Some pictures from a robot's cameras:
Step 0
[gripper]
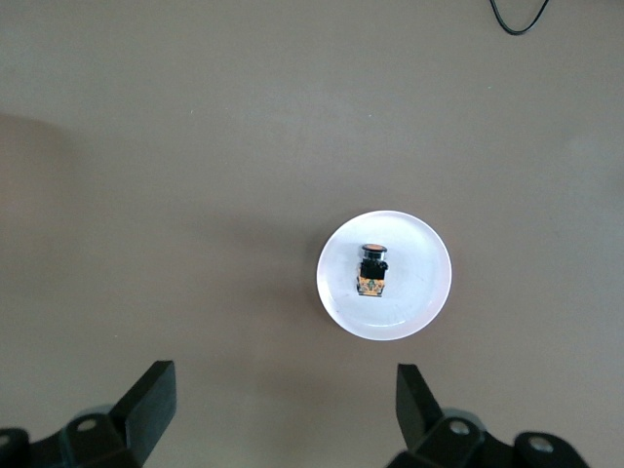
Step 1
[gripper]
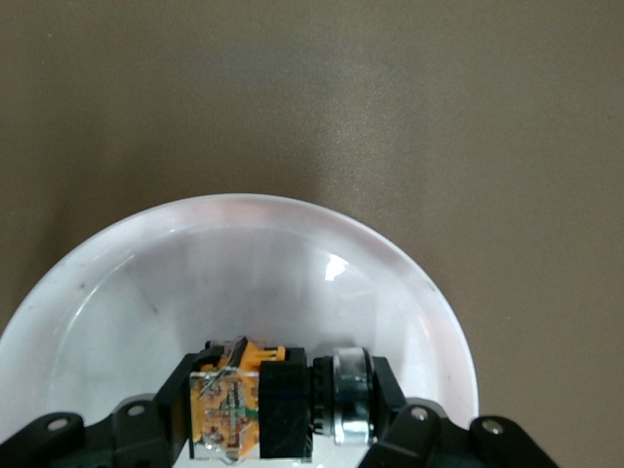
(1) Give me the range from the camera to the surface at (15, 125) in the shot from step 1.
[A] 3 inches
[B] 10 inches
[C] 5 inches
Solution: C
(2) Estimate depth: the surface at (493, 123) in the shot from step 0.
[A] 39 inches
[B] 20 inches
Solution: B
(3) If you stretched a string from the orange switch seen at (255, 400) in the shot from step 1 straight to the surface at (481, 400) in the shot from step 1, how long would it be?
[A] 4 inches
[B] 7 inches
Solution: A
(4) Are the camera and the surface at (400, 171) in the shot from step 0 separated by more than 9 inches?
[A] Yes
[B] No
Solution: A
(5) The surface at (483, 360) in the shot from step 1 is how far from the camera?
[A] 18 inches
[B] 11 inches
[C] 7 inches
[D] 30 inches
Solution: C
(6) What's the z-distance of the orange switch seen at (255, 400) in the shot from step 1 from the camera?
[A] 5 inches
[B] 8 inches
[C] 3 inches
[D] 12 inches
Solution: A
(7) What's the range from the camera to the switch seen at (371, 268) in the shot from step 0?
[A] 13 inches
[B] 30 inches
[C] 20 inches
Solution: C
